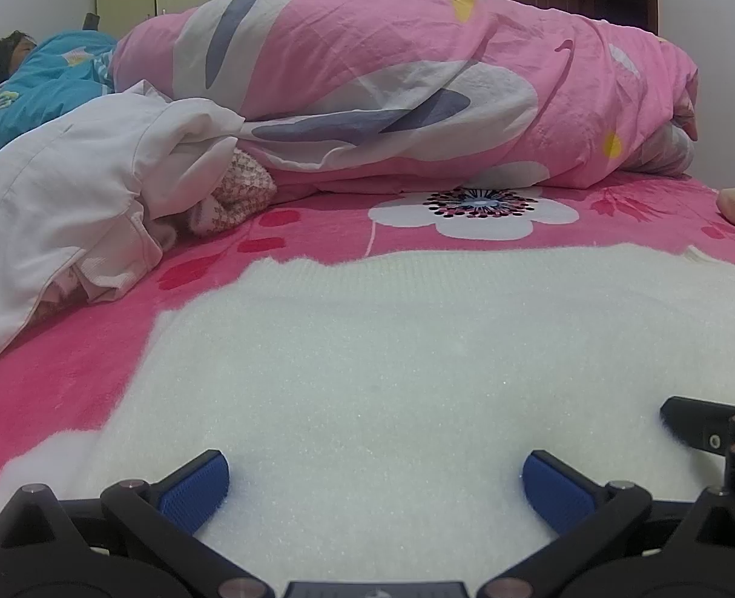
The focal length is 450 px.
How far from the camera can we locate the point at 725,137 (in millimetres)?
1281

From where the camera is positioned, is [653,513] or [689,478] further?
[689,478]

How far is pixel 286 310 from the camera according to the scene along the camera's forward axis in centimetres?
22.1

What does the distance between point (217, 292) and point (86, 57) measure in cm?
101.5

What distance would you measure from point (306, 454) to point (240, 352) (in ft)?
0.214

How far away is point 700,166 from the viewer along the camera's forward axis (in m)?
1.453

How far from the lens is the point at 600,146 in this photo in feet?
1.850

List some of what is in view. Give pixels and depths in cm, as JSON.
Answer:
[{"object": "pink checked cloth", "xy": [245, 192], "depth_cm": 48.7}, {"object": "crumpled white garment", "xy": [45, 228], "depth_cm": 30.0}, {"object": "pink floral bedsheet", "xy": [70, 363], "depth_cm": 24.6}, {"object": "white knitted sweater", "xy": [408, 374], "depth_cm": 17.4}, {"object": "rolled pink quilt", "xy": [433, 89], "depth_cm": 47.3}]

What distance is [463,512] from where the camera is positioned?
120 mm

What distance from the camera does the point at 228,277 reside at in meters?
0.349

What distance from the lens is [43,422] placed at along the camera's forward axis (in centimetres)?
19.3

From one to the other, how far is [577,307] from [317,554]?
0.173m

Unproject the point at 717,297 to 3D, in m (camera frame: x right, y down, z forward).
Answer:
(0.227, -0.009, 0.231)

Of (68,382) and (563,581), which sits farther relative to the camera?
(68,382)

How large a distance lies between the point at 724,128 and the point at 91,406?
2.027m

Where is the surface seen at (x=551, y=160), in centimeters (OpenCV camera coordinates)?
(23.4, -18.4, 53.2)

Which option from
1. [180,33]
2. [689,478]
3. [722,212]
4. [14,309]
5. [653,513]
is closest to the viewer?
[653,513]

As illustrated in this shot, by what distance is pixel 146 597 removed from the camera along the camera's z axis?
0.051 m
